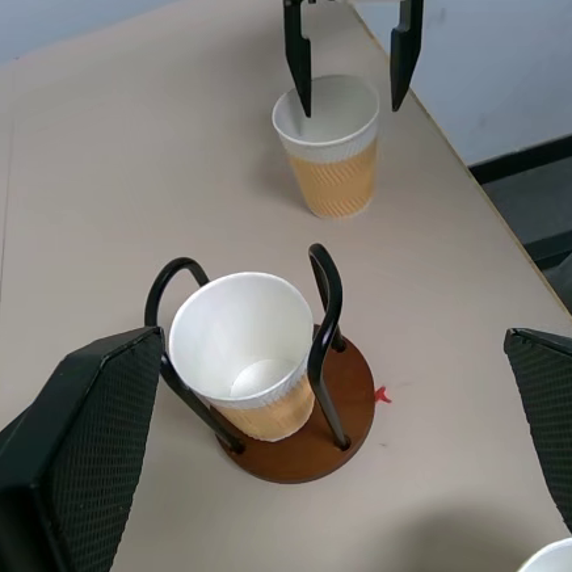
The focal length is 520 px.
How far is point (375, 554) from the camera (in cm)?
27.6
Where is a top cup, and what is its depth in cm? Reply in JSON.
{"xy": [329, 144], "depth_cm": 32.4}
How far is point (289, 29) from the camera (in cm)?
31.9
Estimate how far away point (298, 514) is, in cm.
29.4
